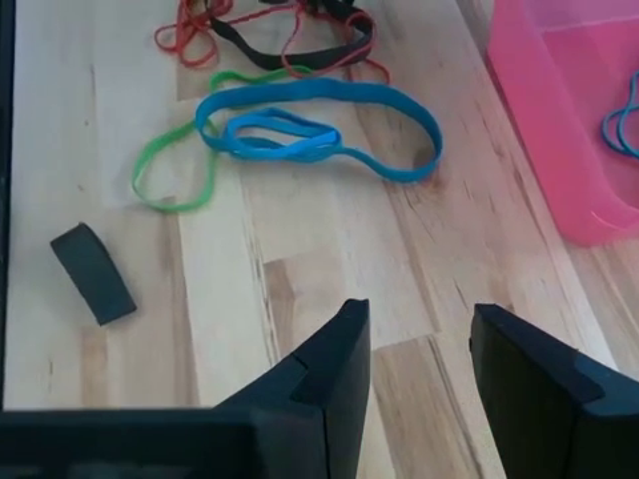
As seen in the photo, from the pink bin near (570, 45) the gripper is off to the left.
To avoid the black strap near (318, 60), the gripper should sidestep right.
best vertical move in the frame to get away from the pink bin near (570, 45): down
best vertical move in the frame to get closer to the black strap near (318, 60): up
